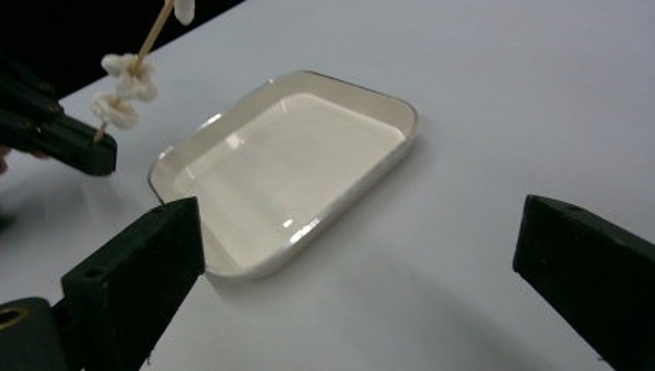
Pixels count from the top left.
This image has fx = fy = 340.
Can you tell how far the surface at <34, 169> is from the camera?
about 0.341 m

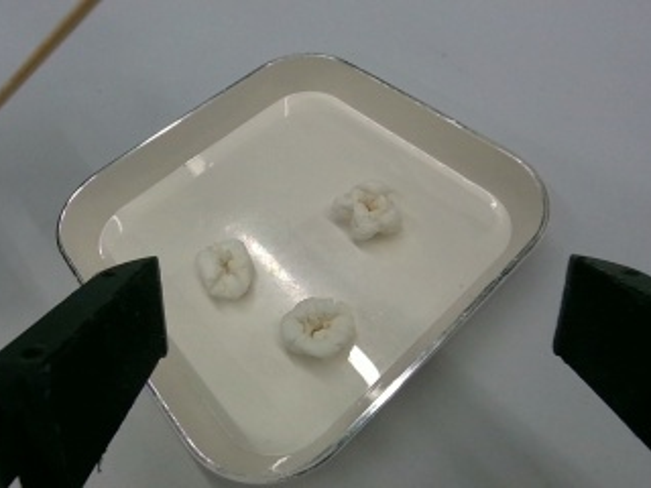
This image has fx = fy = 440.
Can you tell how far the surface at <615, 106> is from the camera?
about 0.202 m

